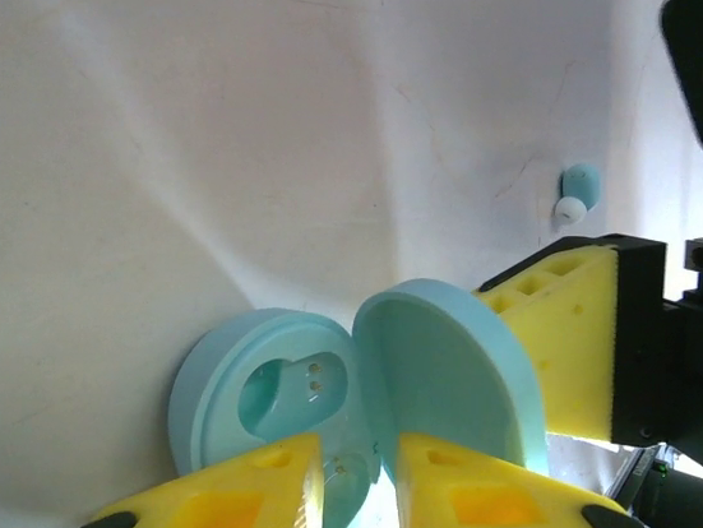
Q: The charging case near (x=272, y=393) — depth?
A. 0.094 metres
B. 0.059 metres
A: A
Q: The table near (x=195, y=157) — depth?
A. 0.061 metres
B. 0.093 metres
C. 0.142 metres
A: B
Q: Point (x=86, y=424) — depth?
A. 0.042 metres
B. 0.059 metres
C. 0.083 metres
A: C
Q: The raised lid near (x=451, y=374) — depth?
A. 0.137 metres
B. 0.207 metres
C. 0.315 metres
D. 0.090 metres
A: D
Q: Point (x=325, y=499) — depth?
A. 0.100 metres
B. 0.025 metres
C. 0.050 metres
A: A
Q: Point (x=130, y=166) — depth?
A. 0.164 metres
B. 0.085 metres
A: B
